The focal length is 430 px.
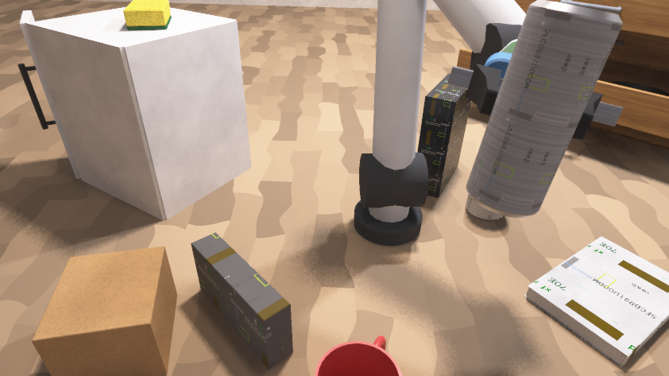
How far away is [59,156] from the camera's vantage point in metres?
0.994

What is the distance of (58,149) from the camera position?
3.356 feet

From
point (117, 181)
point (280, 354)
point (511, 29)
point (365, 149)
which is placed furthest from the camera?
point (365, 149)

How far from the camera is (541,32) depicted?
24.5cm

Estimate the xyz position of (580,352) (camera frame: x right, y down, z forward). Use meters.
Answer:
(0.333, 0.223, 0.568)

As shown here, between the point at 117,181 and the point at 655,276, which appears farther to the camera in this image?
the point at 117,181

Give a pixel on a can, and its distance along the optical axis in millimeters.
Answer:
[540, 105], 255 millimeters

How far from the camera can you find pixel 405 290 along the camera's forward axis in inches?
25.95

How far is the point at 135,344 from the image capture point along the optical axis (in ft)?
1.619

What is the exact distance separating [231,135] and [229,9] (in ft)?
6.151

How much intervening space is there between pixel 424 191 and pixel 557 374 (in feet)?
1.037

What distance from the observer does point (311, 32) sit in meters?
2.068

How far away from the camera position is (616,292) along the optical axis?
631 mm

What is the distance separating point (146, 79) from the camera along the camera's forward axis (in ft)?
2.220

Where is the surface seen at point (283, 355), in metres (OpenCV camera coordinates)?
(-0.066, 0.216, 0.549)

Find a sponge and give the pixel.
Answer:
[148, 15]

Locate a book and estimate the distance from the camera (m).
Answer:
(610, 297), 0.623 m

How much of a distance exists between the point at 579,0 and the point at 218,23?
808mm

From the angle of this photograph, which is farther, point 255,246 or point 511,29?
point 255,246

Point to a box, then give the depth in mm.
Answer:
(442, 133), 803 mm

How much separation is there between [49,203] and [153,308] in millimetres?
491
